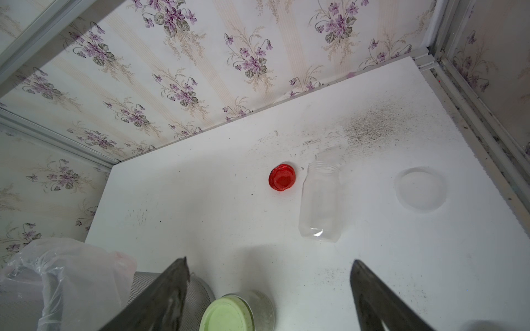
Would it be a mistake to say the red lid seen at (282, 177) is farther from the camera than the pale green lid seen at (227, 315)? no
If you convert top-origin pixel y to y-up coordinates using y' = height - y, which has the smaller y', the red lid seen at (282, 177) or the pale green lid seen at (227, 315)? the pale green lid
